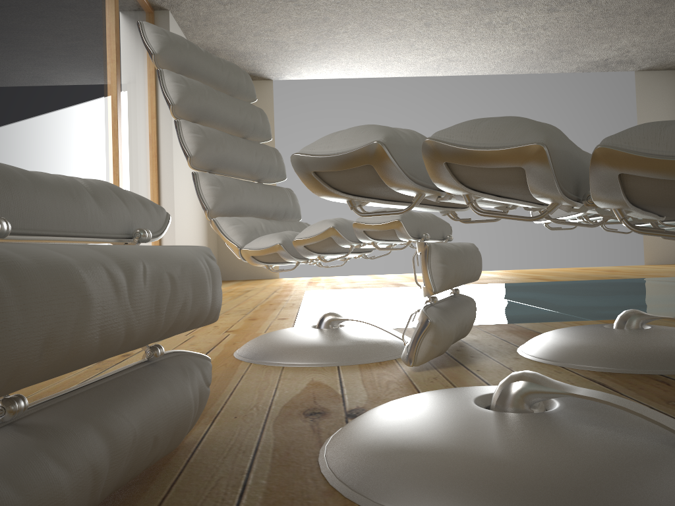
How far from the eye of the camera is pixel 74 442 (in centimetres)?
55

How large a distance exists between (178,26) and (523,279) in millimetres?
3896

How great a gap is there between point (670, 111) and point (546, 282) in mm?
4299

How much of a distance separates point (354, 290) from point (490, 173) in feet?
12.6

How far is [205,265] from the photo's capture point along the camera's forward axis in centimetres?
81

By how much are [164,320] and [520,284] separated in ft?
13.3

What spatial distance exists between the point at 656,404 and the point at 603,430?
0.39 m

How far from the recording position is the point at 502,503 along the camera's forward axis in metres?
0.58

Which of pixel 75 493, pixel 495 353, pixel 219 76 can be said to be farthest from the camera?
pixel 219 76

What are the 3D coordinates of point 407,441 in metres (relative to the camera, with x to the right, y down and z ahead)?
(0.09, 0.25, 0.72)

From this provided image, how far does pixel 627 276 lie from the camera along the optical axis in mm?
4963

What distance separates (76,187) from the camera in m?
0.70

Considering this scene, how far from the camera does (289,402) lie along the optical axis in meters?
1.11

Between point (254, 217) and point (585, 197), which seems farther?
point (254, 217)

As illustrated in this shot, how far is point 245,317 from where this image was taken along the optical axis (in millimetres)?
2715

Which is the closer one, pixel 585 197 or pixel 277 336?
pixel 585 197

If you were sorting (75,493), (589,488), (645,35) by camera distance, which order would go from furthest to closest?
(645,35)
(589,488)
(75,493)

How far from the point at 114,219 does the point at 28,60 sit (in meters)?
2.54

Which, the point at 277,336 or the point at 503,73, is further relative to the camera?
the point at 503,73

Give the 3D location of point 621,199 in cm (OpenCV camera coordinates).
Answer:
(26, -3, 53)

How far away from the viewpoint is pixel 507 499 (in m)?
0.59

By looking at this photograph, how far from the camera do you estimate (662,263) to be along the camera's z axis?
7308mm

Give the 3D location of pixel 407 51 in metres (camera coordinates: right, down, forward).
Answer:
(0.75, -2.00, 6.34)
